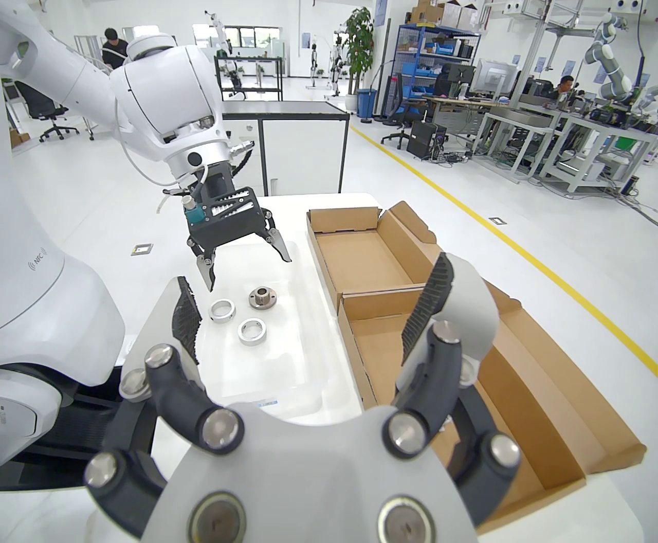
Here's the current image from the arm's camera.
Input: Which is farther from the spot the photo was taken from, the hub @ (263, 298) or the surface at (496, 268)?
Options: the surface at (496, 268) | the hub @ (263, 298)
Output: the surface at (496, 268)
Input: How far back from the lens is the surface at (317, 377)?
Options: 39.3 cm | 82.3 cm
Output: 39.3 cm
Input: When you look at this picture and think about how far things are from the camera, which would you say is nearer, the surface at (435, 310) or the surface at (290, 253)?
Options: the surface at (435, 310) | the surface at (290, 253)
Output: the surface at (435, 310)
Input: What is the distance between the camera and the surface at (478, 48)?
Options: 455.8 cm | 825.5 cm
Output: 455.8 cm
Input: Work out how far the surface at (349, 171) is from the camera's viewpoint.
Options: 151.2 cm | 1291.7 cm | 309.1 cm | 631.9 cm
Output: 309.1 cm
